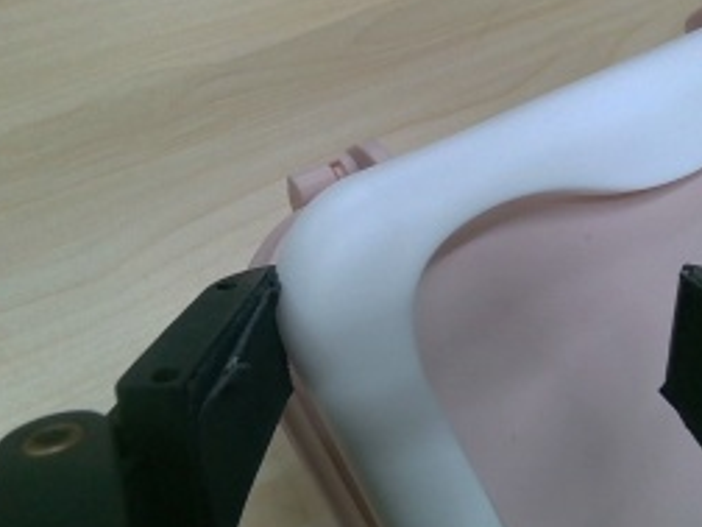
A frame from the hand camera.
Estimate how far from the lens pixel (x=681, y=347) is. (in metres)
0.090 m

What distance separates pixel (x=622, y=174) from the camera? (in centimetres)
13.6 cm

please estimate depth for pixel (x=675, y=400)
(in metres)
0.092 m

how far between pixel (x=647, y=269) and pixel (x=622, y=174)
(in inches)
1.4 in

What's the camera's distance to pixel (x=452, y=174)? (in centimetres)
10.8 cm

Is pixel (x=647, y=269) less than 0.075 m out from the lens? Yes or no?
no

